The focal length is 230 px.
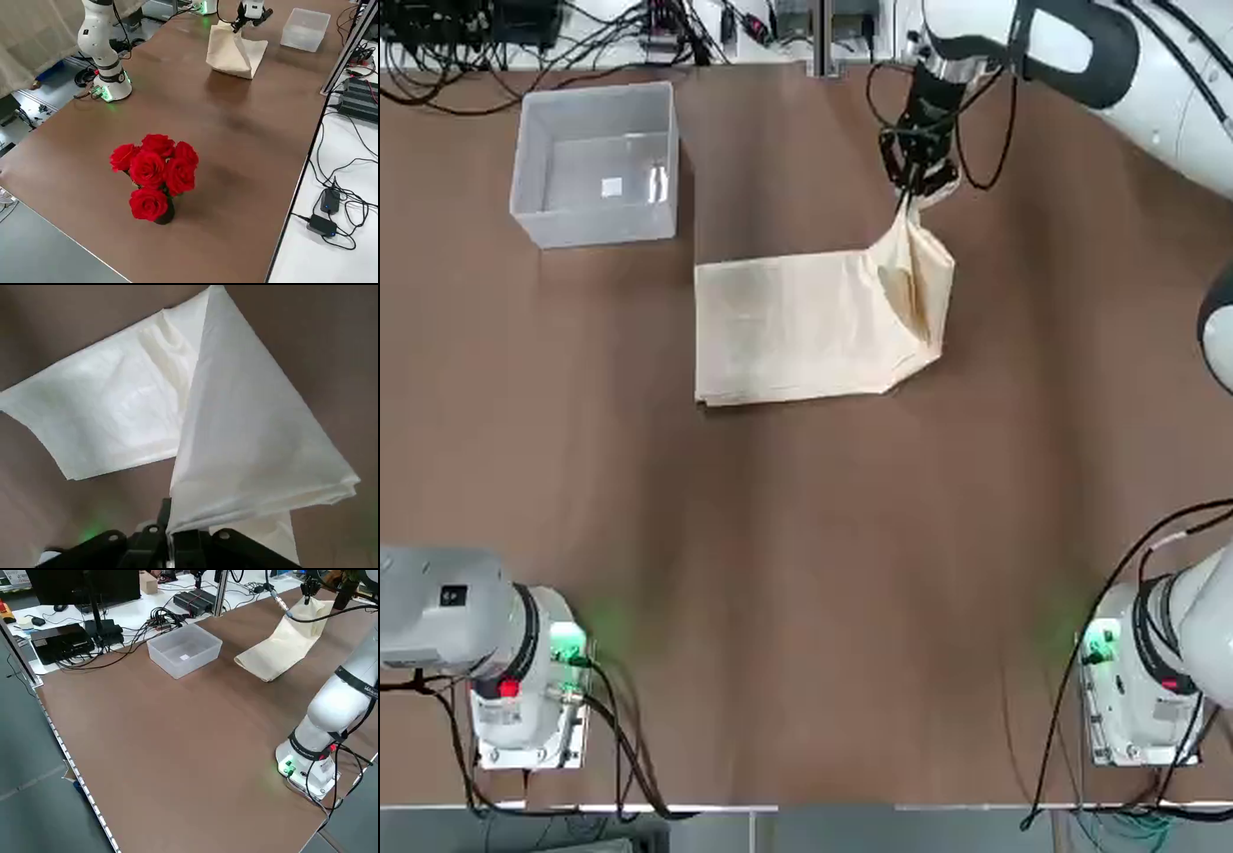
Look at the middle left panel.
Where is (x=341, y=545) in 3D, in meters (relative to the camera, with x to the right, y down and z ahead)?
(0.344, 0.269, 0.517)

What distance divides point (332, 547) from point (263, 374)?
56.9cm

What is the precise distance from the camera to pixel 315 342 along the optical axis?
0.32 meters

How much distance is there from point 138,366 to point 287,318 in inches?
8.99

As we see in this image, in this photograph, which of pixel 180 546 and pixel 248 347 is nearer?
pixel 180 546

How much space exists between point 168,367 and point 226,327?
0.20 m

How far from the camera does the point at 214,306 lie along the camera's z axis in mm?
191

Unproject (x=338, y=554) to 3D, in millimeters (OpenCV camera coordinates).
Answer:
(349, 297, 532)

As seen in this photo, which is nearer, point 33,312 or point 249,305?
point 249,305

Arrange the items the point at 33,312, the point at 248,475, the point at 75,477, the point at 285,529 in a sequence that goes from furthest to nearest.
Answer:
1. the point at 75,477
2. the point at 33,312
3. the point at 285,529
4. the point at 248,475

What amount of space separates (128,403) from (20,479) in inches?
15.57

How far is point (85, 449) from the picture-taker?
18.80 inches

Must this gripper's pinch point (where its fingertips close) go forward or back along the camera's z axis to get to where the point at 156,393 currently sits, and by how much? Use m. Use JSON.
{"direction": "forward", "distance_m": 0.233}

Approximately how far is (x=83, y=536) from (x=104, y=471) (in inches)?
11.55

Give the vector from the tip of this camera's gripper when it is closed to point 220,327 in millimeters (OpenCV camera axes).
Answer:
(31, -130, 15)

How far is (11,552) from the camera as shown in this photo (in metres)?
0.77

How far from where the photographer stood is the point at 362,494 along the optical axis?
0.44 meters

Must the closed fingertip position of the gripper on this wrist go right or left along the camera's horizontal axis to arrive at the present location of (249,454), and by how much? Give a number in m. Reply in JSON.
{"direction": "right", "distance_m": 0.040}

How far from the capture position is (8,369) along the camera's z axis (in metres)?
0.41

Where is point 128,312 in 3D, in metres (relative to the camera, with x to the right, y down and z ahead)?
(-0.089, -0.169, 0.333)

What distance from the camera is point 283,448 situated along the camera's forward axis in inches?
4.63

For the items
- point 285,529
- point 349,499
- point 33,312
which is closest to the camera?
point 285,529

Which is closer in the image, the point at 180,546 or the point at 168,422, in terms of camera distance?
the point at 180,546

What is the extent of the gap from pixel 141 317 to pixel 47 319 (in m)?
0.15

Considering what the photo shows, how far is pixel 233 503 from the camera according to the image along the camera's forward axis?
0.11 m

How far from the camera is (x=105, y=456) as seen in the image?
47.9cm

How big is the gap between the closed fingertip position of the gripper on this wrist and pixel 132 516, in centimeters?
47.2
